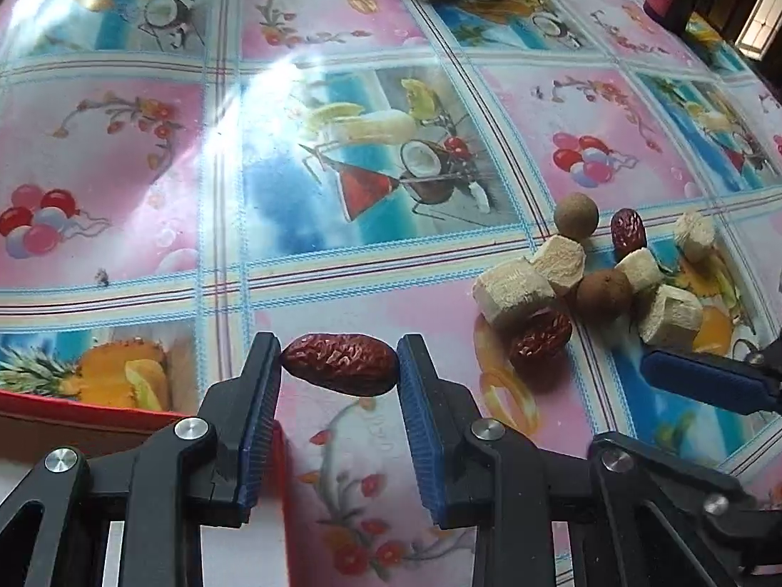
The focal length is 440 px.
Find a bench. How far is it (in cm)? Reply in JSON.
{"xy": [114, 178], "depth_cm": 20.6}
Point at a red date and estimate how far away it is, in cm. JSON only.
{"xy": [340, 361], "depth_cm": 11.4}
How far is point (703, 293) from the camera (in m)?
0.177
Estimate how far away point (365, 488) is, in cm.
13.9
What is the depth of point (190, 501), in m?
0.066
